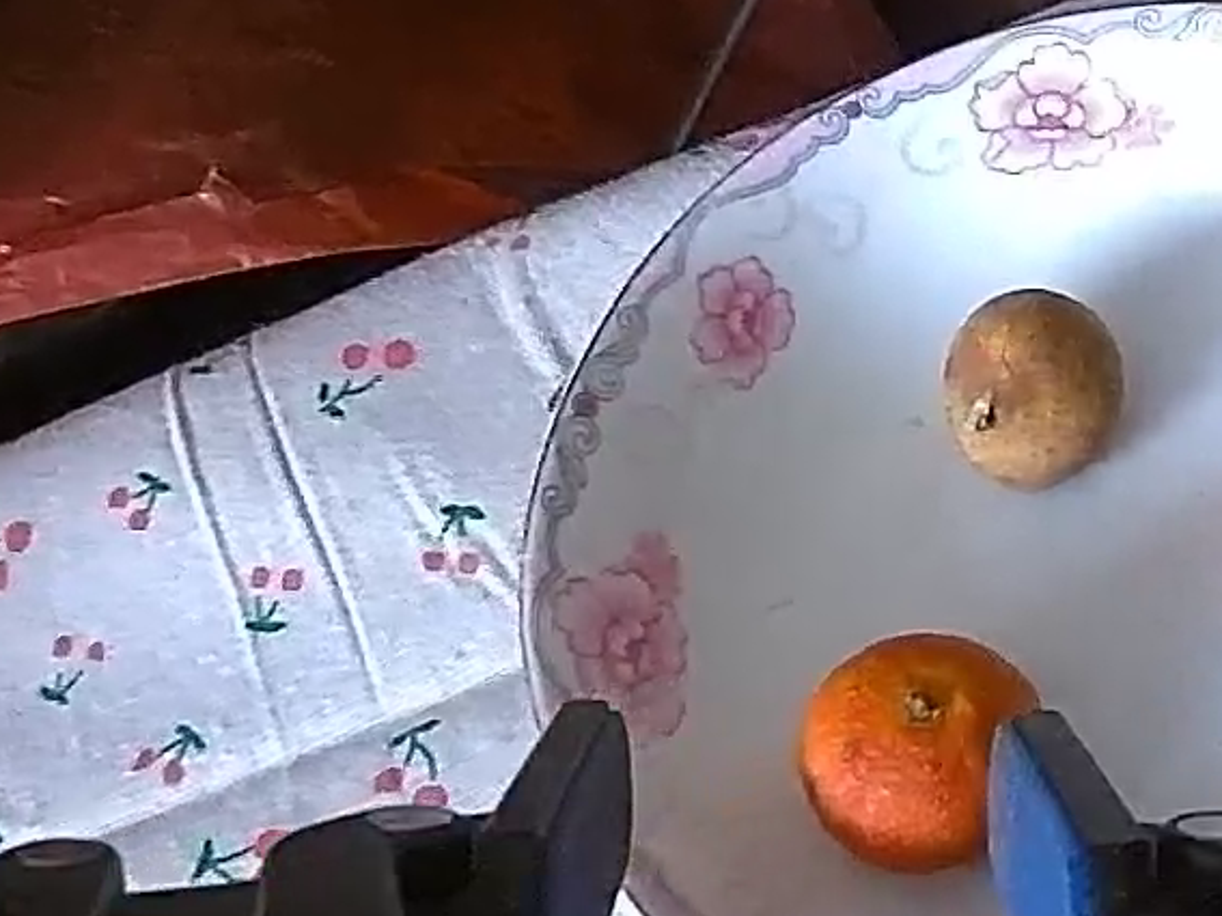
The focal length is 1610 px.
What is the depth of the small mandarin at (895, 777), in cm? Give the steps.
True size ≈ 3.0 cm
Edges: (865, 862), (946, 635)
Size in pixels = √((946 − 865)² + (862 − 635)²) = 241 px
Distance = focal length × true size / size in pixels = 1610 × 3.0 / 241 = 20.0 cm
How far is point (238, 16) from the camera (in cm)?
28.9
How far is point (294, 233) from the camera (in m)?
0.274
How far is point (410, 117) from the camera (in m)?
0.296
